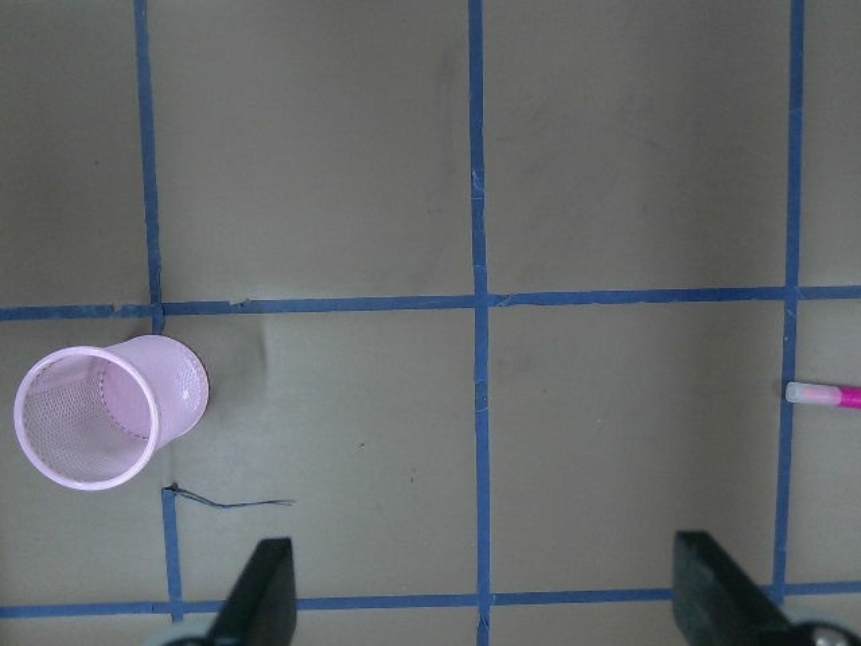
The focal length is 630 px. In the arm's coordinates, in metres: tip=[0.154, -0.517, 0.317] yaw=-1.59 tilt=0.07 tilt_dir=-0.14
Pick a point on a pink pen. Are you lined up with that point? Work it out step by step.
Pink pen: at (799, 393)
Going straight down, the gripper lands at: (446, 382)
Offset right in the picture: about 0.271 m
Offset up in the picture: about -0.014 m
Picture right, in the arm's axes = (cos(yaw), sin(yaw)) = (cos(-1.59), sin(-1.59)) = (-0.019, -1.000)
Picture up, in the arm's axes = (-sin(yaw), cos(yaw)) = (1.000, -0.019)
Move = offset right * picture right + offset up * picture up = 0.271 * (-0.019, -1.000) + (-0.014) * (1.000, -0.019) = (-0.019, -0.271) m
New position = tip + move = (0.154, -0.517) + (-0.019, -0.271) = (0.135, -0.788) m
Distance to move = sqrt((-0.019)^2 + (-0.271)^2) = 0.272 m
Lined up (within 0.02 m)? 0.272 >= 0.02, so no
